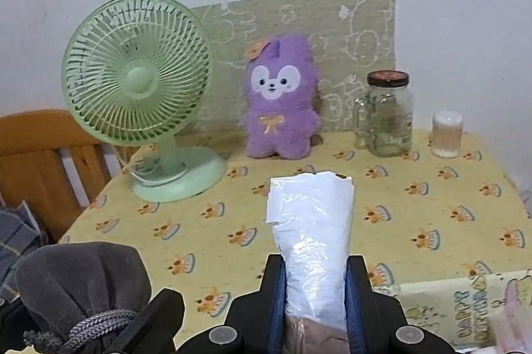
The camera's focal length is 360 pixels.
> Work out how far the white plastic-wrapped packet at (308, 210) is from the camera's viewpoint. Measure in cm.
About 11.8 cm from the camera.
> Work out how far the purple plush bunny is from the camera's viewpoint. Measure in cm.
About 59.6 cm from the camera.
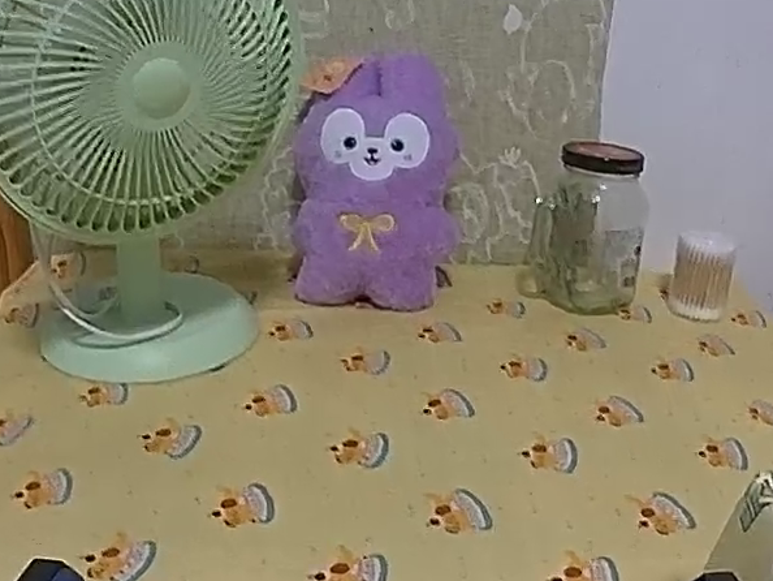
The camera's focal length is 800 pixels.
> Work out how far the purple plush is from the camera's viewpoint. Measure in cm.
About 64.5 cm from the camera.
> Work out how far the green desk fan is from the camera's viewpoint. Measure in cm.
About 41.6 cm from the camera.
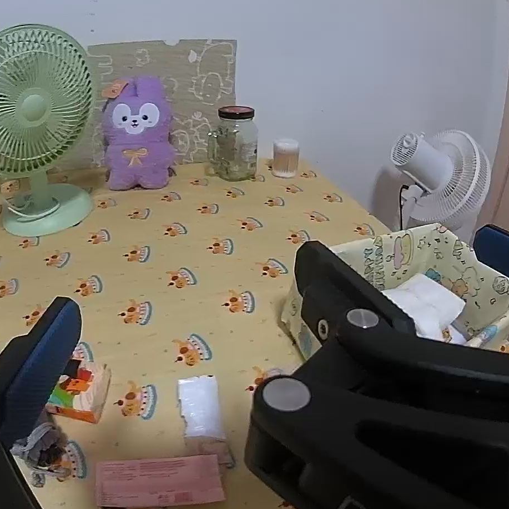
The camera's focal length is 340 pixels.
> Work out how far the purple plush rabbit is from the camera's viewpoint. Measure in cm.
About 61.9 cm from the camera.
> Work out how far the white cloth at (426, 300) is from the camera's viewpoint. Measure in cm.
About 27.2 cm from the camera.
